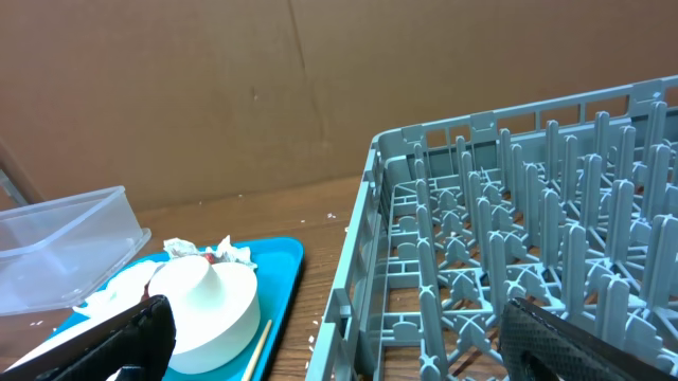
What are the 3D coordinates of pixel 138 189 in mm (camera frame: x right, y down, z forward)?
(-440, 2, 761)

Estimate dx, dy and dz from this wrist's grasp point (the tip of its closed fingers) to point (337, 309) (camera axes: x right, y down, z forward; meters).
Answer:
(0.001, 0.045, 0.133)

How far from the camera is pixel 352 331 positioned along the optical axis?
23.1 centimetres

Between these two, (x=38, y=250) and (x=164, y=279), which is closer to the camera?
(x=164, y=279)

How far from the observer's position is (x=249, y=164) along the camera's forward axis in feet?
2.23

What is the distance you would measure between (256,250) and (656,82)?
1.781 feet

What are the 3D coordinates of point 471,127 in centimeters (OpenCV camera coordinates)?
(18.8, -8.5, 47.3)

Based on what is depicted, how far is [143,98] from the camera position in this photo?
2.138 ft

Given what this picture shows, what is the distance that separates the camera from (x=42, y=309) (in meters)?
0.50

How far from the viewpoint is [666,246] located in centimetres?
22.4

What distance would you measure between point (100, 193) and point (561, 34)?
2.612 ft

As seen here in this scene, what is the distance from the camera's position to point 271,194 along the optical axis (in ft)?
2.22

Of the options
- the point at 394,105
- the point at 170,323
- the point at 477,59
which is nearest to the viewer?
the point at 170,323

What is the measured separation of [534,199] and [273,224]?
371mm

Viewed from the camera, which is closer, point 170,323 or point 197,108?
point 170,323

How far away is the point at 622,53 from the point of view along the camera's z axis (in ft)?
1.61

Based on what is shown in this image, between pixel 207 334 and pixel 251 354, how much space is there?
0.05 meters

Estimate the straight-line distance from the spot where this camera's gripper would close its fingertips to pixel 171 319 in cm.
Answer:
4.6

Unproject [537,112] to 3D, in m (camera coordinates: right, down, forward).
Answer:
(0.264, -0.100, 0.446)

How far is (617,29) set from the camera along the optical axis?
1.574 feet

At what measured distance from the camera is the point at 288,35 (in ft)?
1.81

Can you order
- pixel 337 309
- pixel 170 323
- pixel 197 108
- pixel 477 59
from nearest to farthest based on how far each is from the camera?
pixel 170 323
pixel 337 309
pixel 477 59
pixel 197 108

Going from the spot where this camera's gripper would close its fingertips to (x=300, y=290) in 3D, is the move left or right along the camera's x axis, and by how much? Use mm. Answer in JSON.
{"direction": "left", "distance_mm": 41}

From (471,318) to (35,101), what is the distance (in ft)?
2.90

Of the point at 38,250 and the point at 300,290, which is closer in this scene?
the point at 300,290

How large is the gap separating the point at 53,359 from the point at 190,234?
0.59 meters

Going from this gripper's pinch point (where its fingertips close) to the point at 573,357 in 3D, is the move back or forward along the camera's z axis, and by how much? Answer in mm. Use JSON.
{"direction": "back", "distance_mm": 28}
